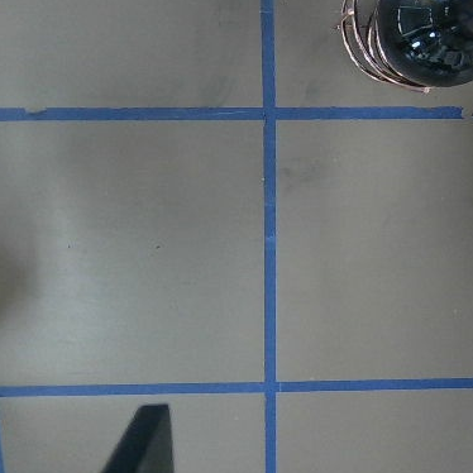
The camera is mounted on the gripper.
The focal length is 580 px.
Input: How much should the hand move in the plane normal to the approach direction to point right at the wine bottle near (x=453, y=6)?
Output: Right by 5.4 cm and up by 13.3 cm
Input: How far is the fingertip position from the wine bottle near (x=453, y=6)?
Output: Approx. 17.9 cm
